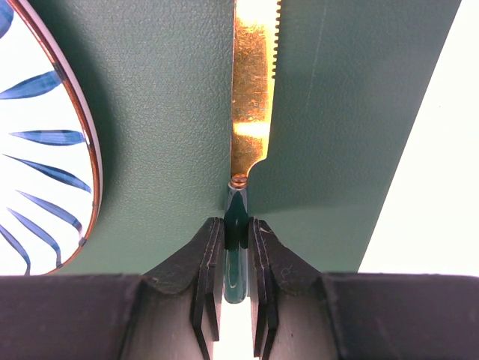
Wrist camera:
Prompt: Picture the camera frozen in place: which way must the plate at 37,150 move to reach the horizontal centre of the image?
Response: Right.

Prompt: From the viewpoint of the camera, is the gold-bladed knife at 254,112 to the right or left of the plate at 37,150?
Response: Right.

